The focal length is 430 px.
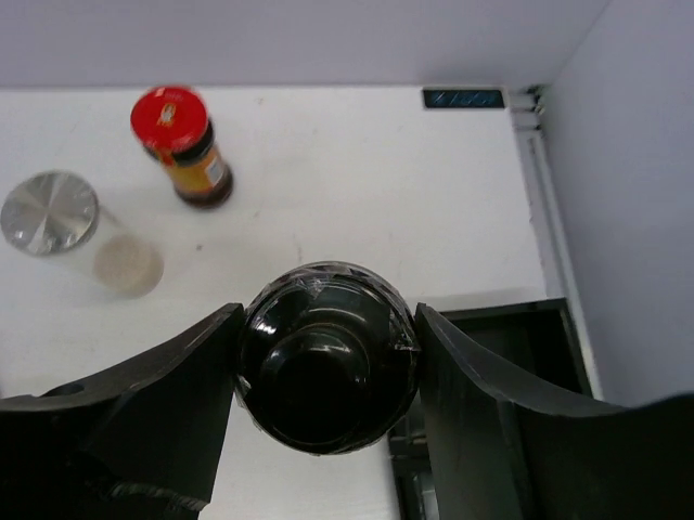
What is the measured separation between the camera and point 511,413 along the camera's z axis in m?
0.063

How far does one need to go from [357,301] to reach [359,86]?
1.628 feet

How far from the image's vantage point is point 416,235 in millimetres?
491

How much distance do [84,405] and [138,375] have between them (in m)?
0.023

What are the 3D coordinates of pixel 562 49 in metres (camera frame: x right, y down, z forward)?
(0.264, -0.267, 0.516)

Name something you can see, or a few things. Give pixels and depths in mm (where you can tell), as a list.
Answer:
- long black tray [511, 324]
- silver lid [66, 231]: 316 mm
- red-capped bottle [184, 147]: 369 mm
- black-capped dark bottle [326, 374]: 109 mm

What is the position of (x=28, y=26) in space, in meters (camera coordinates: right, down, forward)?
(-0.337, -0.254, 0.445)

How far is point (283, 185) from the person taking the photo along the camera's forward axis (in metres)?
0.503

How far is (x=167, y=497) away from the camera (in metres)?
0.086

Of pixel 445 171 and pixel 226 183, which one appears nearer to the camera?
pixel 226 183

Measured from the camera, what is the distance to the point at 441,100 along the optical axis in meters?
0.553

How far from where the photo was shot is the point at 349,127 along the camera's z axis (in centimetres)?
53.2

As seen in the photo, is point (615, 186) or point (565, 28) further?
point (565, 28)

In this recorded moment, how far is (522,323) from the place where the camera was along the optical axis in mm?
440

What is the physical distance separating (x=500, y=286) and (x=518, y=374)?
0.413 m

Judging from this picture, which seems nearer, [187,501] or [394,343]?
[187,501]

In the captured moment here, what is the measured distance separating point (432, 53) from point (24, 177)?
0.505m

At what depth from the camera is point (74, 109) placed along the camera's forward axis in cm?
52.0
